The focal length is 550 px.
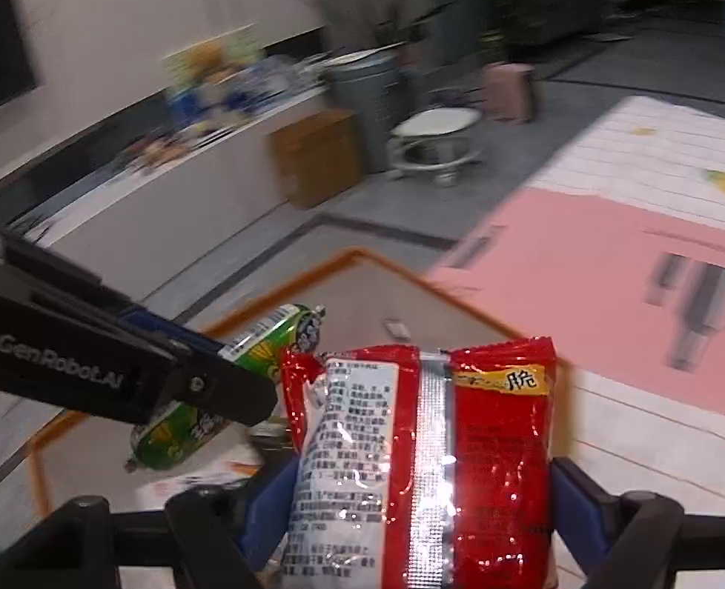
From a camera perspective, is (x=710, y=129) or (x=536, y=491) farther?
(x=710, y=129)

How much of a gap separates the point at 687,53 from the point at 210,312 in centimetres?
325.6

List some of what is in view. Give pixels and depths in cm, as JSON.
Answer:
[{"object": "green sausage stick", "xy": [257, 347], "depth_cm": 21.1}, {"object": "orange box", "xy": [361, 262], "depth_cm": 44.7}, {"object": "red snack packet", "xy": [428, 466], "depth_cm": 12.3}]

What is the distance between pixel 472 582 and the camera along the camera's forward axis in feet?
0.342

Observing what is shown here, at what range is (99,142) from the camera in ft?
5.354

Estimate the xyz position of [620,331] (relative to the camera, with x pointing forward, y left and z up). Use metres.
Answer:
(0.469, -0.235, -0.032)

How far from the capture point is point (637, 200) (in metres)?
0.649

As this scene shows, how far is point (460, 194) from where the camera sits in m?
1.680

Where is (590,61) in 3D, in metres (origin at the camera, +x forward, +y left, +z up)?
(2.869, -1.293, 1.396)

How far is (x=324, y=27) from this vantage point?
2146mm

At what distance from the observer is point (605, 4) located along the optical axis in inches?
137.04

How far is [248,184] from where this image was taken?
5.855 feet

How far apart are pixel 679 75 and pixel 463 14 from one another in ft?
4.083

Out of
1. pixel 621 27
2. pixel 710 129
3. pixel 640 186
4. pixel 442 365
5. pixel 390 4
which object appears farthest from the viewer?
pixel 621 27

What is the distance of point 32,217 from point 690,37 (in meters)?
4.158

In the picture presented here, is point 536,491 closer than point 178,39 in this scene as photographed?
Yes

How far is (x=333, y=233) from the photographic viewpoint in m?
1.640

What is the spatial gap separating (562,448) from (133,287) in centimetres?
149.0
